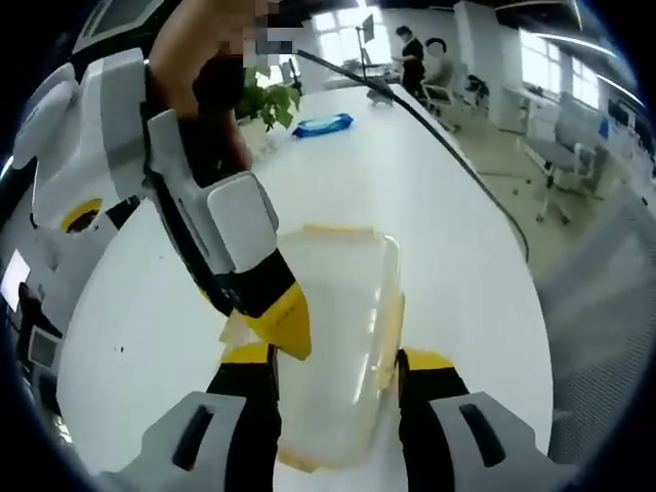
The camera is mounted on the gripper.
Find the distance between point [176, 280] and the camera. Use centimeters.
28.7 cm
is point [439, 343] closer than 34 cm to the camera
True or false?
True
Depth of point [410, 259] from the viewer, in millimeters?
235 mm
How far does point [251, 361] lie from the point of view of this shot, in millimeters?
82 mm
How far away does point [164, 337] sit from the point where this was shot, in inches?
8.5 in
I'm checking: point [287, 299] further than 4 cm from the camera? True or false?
True
